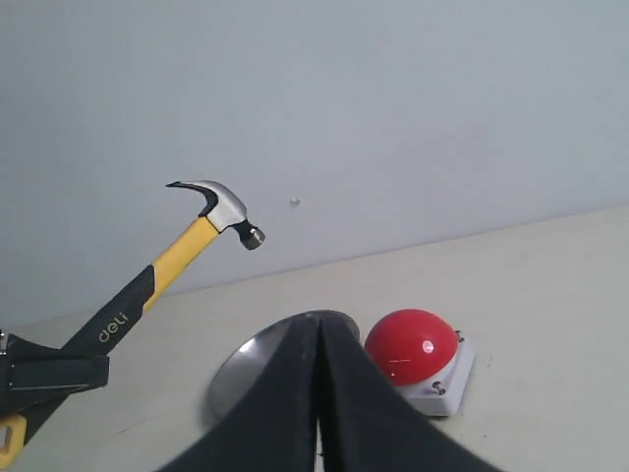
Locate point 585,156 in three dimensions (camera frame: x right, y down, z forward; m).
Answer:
(0.336, -0.076, 0.604)

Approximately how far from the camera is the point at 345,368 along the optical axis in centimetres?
9.0

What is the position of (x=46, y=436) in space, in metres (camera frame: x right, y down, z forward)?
(-0.387, 0.317, 0.709)

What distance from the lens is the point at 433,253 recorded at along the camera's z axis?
0.71m

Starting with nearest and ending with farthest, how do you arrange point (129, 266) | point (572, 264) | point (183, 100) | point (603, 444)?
1. point (603, 444)
2. point (572, 264)
3. point (183, 100)
4. point (129, 266)

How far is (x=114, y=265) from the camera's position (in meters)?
1.07

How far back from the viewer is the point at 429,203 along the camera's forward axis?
2.338ft

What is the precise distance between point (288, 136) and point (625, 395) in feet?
1.75

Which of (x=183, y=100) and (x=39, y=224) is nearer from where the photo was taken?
(x=183, y=100)

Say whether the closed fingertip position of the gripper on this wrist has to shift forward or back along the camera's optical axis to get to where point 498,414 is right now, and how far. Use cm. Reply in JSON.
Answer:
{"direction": "forward", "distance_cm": 28.6}

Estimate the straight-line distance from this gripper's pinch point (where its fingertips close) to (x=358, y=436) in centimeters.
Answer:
5.1

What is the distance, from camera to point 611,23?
0.53 m

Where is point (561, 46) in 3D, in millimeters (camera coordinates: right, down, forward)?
(282, -194, 555)

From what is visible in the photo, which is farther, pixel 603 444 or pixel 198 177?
pixel 198 177

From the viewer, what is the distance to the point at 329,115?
702mm

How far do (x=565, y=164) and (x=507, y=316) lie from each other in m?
0.23

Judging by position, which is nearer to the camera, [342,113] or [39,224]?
[342,113]

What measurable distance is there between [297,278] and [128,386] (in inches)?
12.23

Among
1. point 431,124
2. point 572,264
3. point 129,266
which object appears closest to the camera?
point 572,264

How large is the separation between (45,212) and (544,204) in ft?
3.23

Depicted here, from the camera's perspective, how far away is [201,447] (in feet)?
0.22

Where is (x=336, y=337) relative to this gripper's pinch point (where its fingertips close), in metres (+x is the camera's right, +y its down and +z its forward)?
(0.003, -0.008, -0.017)

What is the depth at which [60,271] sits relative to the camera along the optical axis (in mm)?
1161

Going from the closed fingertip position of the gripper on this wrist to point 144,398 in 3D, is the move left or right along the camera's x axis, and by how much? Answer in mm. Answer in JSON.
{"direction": "left", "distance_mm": 239}

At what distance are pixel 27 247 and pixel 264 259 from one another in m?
0.65

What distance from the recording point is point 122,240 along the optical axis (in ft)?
3.35
